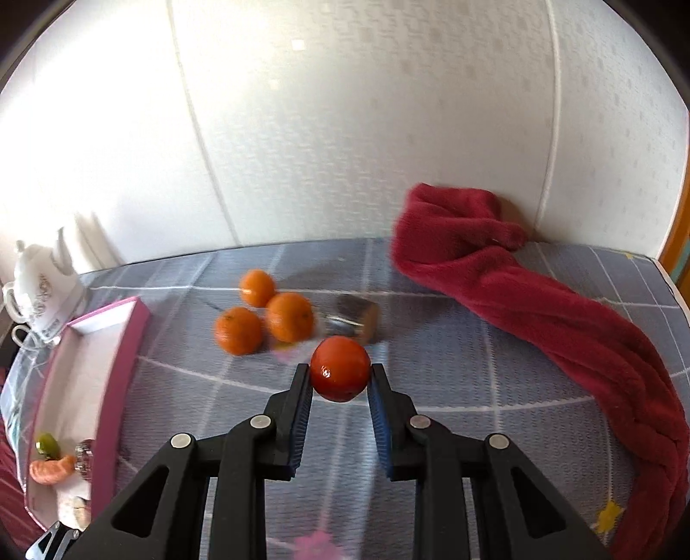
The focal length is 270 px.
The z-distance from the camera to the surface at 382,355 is 194 mm.
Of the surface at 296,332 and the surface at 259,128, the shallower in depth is the surface at 296,332.
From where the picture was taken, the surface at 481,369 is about 171 mm away.
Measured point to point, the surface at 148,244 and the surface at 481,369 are 487 mm apart.
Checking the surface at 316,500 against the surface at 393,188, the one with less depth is the surface at 316,500.
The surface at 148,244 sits 356 mm from the camera.
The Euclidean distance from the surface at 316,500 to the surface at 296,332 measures 120 mm.
